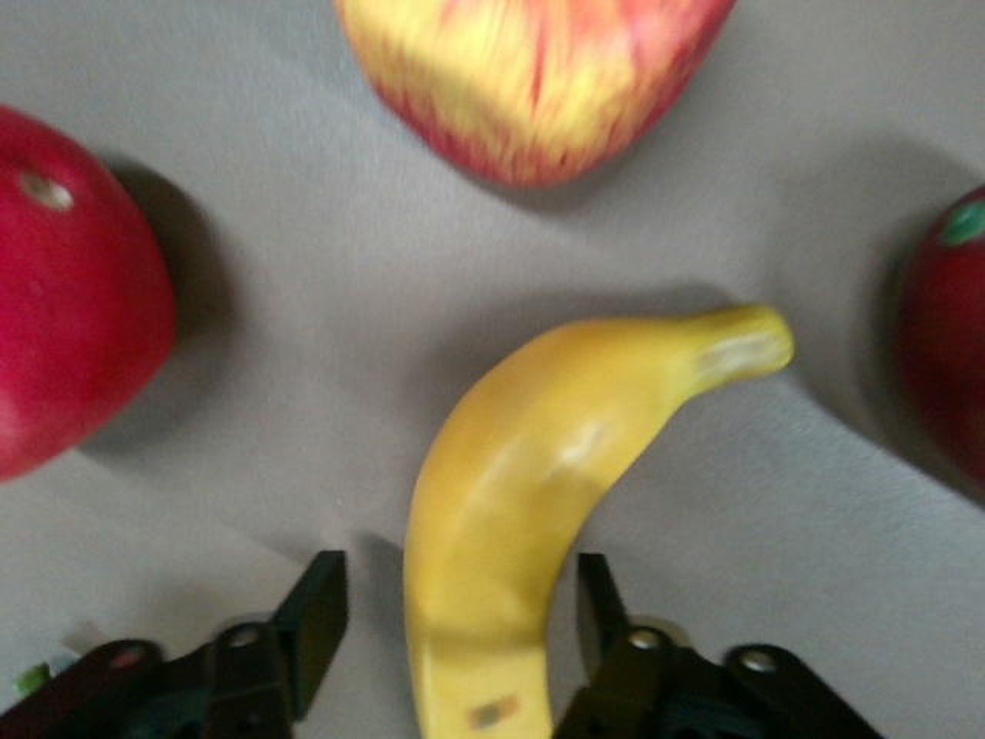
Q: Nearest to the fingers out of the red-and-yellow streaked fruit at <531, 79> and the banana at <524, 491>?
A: banana
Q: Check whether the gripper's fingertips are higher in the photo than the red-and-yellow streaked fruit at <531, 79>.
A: no
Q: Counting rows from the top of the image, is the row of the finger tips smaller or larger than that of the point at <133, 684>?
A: smaller
